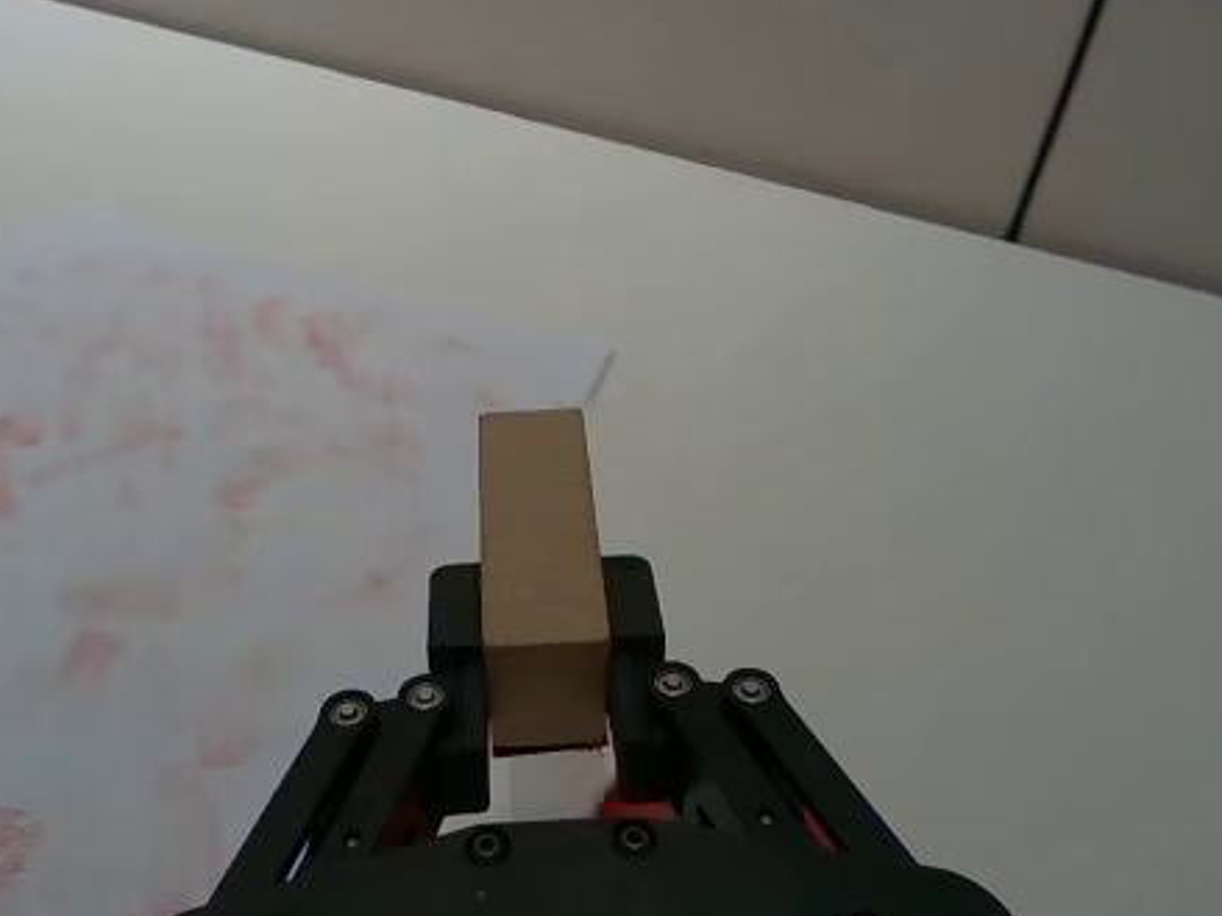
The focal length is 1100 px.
Operator: What is the maximum extent of the stamp near (546, 544)? (Unit: cm) Reply in plain English.
Robot: Around 5.0 cm long.
Operator: Can you estimate how wide the stamp near (546, 544) actually is? (Unit: cm) Reply in plain English.
Robot: Close to 1.7 cm.
Operator: The stamp near (546, 544) is how far from the camera? (Unit: cm) Reply in plain English.
Robot: Roughly 16.1 cm from the viewpoint.
